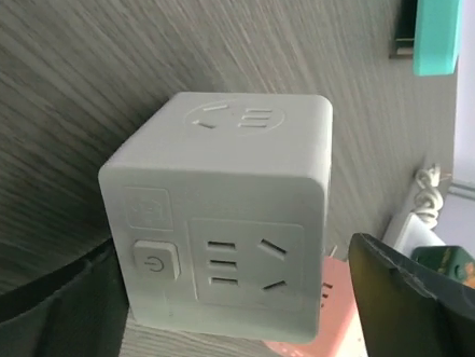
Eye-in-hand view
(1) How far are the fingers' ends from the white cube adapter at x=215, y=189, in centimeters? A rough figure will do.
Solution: approximately 5 cm
